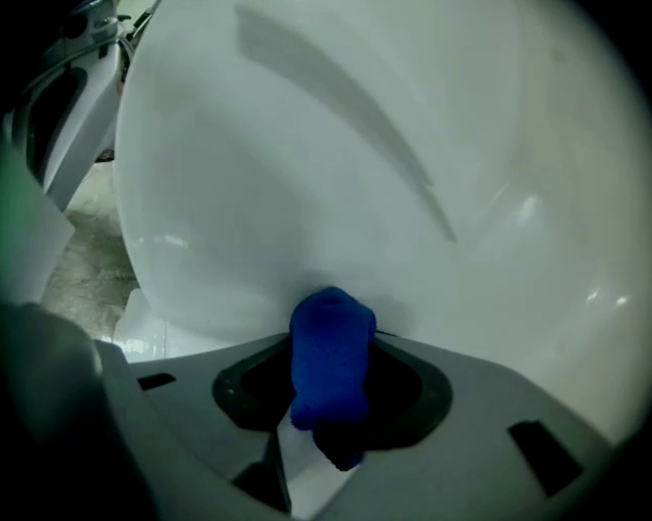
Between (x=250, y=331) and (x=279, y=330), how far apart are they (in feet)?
0.057

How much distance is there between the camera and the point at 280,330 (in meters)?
0.088

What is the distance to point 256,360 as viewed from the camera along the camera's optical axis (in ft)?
0.202

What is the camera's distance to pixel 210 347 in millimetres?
79

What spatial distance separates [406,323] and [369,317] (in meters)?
0.034

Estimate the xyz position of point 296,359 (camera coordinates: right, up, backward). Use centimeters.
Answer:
(-1.5, -5.2, -7.4)

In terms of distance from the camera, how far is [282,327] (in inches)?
3.45

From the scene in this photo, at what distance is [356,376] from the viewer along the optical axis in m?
0.073

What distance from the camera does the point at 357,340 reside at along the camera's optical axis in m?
0.079

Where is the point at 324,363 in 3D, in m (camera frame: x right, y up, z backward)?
(-0.001, -0.053, -0.072)

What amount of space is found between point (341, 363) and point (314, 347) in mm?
16

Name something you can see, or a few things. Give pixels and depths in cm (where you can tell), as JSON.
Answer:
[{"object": "cabinet", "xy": [336, 152]}, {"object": "blue cloth", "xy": [329, 343], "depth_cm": 7.5}]

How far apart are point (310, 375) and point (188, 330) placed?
77 millimetres

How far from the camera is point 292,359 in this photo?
0.075 metres

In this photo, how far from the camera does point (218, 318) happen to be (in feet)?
0.247
